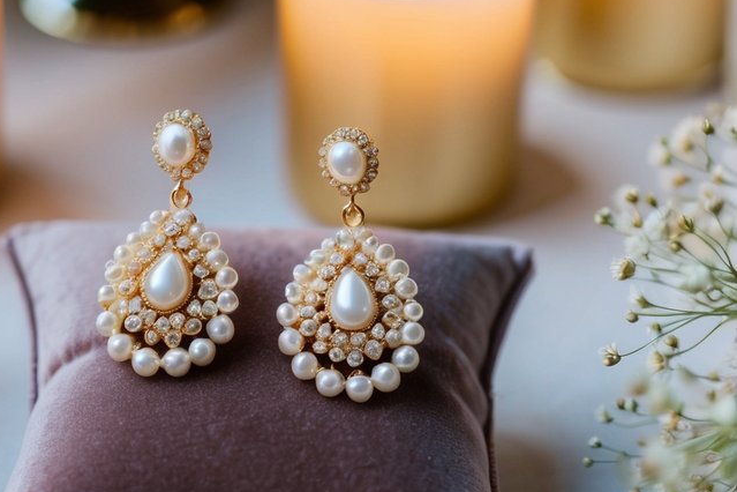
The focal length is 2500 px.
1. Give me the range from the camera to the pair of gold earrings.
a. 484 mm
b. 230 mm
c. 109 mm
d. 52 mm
a
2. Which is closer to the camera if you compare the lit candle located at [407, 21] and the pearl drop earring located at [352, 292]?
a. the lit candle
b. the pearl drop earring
b
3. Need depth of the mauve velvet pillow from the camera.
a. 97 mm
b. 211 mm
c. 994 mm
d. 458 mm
d
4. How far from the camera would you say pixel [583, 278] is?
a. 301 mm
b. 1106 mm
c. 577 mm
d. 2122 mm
c
